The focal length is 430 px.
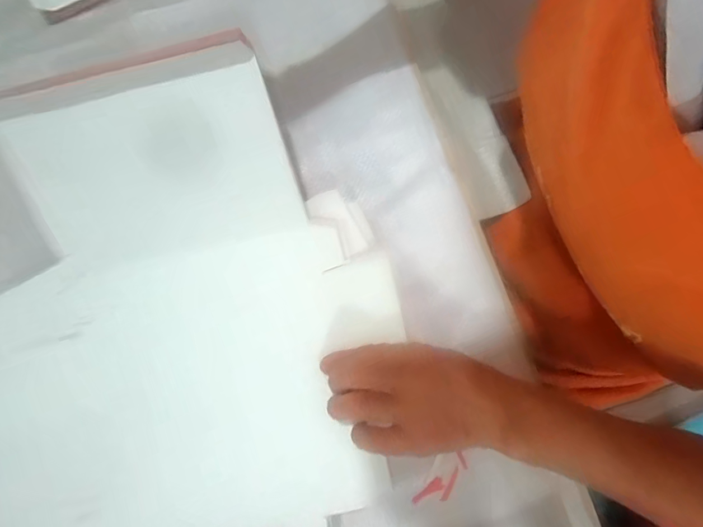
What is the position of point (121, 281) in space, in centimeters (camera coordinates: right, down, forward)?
(-17.8, 1.4, 35.8)

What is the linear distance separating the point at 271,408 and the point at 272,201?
16.1 centimetres

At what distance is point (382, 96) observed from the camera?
1.302 ft

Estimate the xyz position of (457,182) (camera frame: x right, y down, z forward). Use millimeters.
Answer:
(96, -73, 379)

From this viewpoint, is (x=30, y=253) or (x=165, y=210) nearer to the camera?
(x=165, y=210)

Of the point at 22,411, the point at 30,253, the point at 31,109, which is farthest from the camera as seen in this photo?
the point at 30,253

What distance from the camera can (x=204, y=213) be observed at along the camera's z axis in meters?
0.349

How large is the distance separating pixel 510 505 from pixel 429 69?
387 mm

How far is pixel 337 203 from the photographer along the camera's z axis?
13.94 inches

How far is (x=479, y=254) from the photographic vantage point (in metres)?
0.365

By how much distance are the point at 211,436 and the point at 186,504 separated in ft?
0.153

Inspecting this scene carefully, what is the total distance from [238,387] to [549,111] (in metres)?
0.297

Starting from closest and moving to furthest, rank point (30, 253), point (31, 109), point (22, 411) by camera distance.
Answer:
point (31, 109) < point (22, 411) < point (30, 253)

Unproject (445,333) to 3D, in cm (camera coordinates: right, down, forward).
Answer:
(7.7, 5.7, 34.1)

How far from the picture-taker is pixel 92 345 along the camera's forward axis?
35.7cm

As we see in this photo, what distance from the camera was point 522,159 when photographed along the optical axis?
40.5cm

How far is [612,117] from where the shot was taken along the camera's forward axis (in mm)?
179

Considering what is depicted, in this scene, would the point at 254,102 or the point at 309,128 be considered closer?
the point at 254,102

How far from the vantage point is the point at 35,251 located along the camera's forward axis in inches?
16.46

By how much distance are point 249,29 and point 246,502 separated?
426mm

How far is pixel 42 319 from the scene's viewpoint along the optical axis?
36.6cm

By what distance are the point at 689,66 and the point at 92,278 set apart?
39.7 cm
